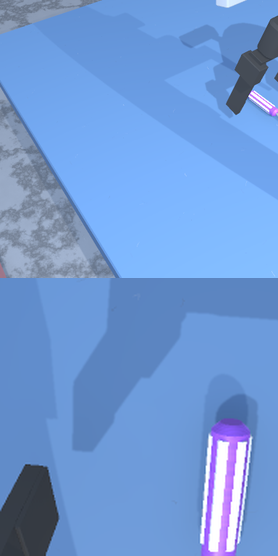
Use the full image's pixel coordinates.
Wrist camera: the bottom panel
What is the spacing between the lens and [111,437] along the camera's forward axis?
16.8 centimetres

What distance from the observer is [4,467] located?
182 mm

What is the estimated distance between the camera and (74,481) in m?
0.177

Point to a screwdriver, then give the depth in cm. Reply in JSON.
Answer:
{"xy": [223, 503], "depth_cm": 15.2}

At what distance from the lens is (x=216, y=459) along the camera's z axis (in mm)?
149

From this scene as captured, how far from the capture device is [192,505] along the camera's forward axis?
0.171 metres
